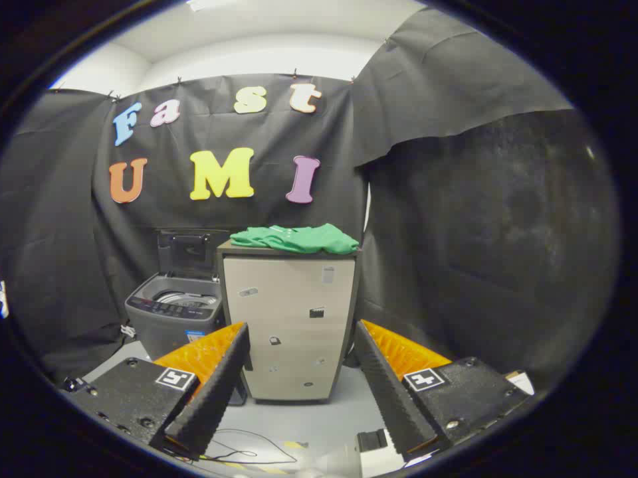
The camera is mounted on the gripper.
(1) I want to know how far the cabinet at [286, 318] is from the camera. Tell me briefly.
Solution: The cabinet at [286, 318] is at a depth of 22.2 in.
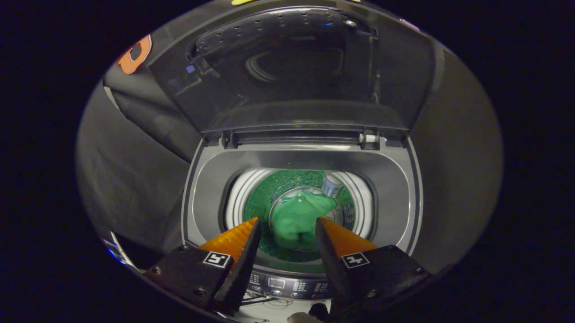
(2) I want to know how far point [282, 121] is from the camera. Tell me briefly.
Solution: Point [282, 121] is at a depth of 9.0 in.
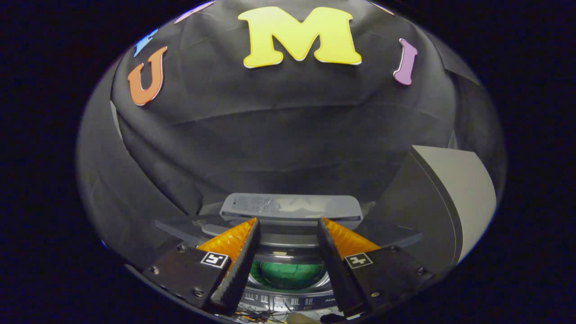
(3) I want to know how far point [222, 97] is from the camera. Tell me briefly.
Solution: Point [222, 97] is at a depth of 16.2 in.
